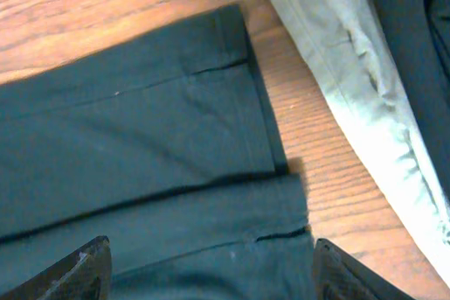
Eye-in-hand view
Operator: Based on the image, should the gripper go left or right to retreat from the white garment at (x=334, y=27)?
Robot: Left
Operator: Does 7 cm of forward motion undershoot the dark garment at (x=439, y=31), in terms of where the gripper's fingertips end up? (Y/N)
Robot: Y
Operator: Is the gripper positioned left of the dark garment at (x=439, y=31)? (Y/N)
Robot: Y
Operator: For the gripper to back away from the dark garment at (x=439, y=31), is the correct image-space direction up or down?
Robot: Down
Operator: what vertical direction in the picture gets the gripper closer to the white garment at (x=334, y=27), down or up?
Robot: Up
